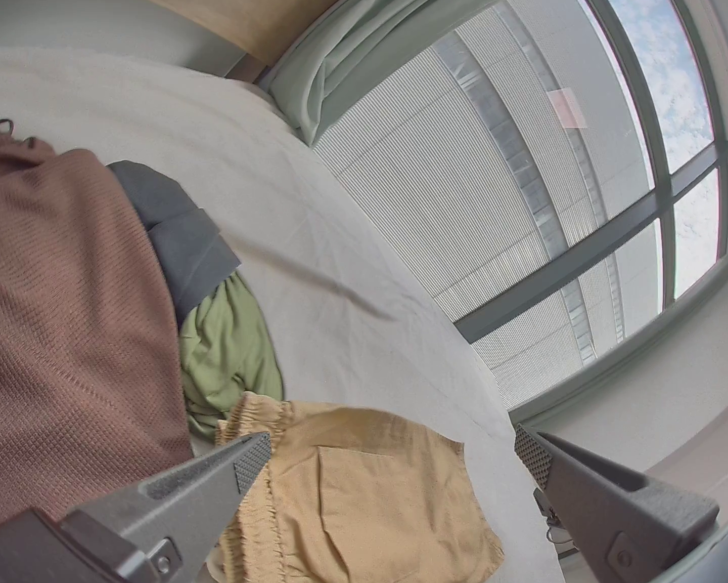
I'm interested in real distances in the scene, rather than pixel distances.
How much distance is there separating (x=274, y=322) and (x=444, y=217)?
1051 mm

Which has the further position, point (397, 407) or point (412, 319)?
point (412, 319)

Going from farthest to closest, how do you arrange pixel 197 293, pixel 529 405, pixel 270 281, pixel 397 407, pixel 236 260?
pixel 529 405
pixel 397 407
pixel 270 281
pixel 236 260
pixel 197 293

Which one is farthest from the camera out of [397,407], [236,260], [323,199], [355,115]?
[355,115]

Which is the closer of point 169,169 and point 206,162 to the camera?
point 169,169

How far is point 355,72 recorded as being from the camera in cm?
76.0

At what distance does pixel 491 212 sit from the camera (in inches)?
44.50

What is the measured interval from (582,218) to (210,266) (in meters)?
1.66

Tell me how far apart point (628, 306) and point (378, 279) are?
6.061ft

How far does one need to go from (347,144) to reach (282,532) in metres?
1.16

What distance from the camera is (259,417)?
5.53 inches

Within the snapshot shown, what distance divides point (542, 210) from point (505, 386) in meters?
1.26

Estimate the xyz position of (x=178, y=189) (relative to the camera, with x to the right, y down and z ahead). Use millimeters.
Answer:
(-168, -93, 201)

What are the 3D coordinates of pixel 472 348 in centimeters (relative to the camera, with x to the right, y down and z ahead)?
(61.8, 32.7, 139.3)

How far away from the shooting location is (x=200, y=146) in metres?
0.33

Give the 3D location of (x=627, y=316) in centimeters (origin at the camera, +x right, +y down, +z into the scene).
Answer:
(182.0, 15.4, 127.1)

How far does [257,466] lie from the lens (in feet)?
0.26

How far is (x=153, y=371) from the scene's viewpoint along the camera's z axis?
0.446ft

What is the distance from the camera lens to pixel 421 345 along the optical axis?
0.67 m

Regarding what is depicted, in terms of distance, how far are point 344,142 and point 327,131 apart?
8.1cm

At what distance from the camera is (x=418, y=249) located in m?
1.24

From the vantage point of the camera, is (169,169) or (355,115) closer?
(169,169)

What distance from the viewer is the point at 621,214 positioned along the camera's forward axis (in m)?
1.02
